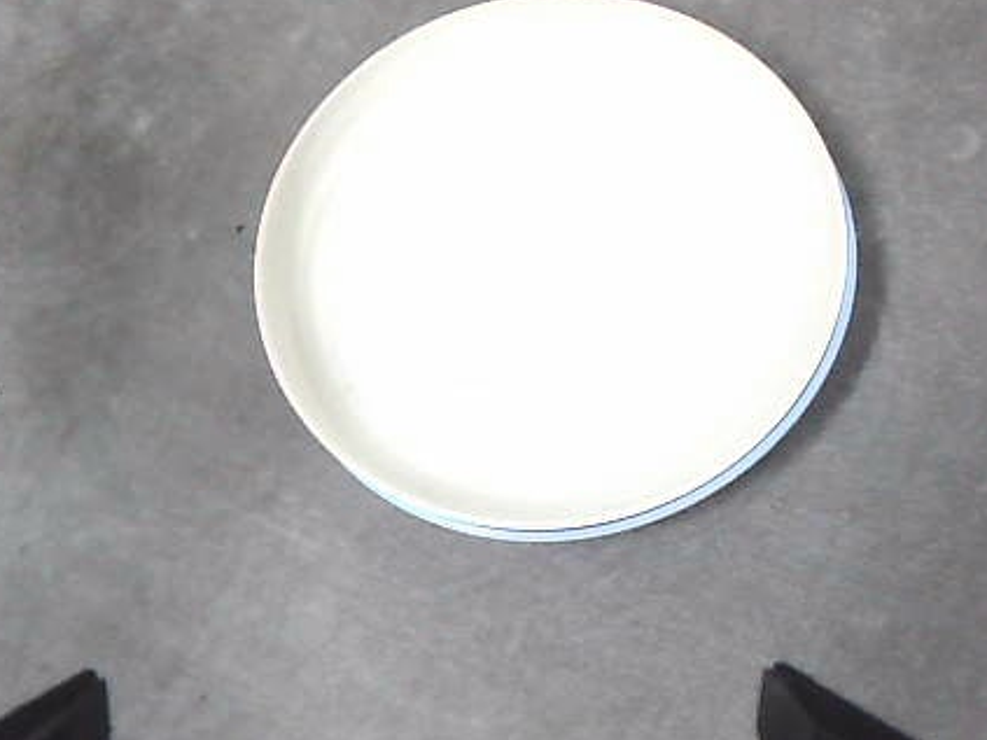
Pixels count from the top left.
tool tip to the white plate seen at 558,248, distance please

around 292 mm

